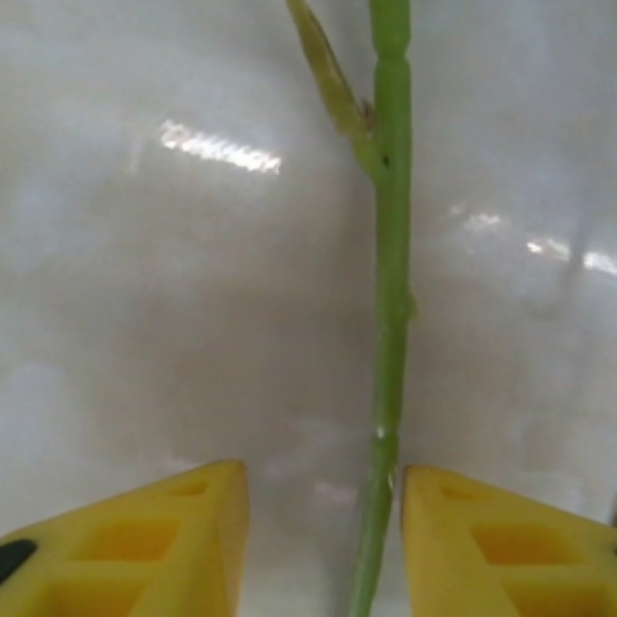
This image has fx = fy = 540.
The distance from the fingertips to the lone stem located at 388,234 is 0.05 m.
